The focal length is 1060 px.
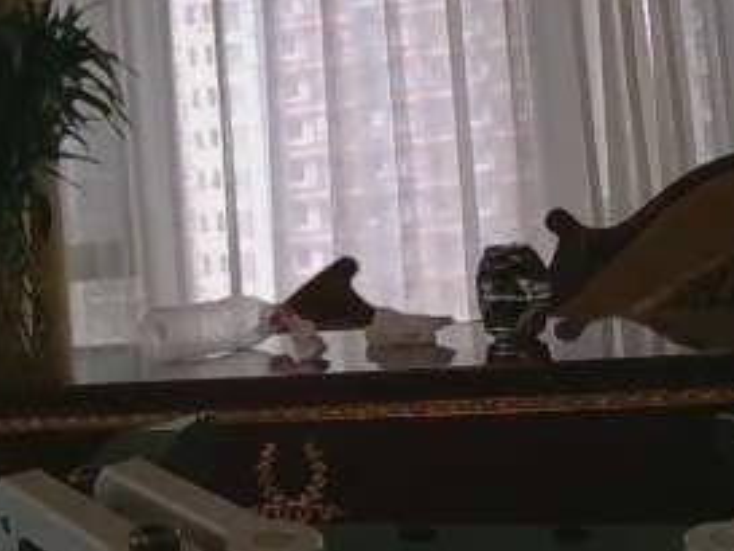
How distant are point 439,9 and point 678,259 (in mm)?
1190

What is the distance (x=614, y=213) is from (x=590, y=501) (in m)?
2.259

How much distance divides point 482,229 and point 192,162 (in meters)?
0.973

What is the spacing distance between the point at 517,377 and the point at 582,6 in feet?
7.810

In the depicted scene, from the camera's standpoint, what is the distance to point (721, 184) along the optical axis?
2.404m

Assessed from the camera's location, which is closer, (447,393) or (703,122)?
(447,393)

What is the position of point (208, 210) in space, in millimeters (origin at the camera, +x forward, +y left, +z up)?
(3392, 504, 211)

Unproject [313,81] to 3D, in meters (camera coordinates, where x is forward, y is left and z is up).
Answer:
(3.279, 0.167, 0.610)

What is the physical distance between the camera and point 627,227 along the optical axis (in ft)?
8.119

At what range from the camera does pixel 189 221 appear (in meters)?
3.413

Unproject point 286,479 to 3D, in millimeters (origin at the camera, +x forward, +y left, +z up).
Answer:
(981, 72, -185)

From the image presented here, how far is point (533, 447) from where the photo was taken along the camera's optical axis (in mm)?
910

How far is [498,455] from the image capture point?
36.15 inches

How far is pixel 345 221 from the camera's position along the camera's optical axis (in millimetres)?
3271

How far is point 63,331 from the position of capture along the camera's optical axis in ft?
11.170

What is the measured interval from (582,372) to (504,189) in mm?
2273

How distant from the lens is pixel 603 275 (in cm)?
248.9

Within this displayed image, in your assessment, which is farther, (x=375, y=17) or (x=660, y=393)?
(x=375, y=17)

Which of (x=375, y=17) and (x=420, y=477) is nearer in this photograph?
(x=420, y=477)

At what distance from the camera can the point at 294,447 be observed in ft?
3.205

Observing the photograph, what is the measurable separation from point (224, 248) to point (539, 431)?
8.386 feet
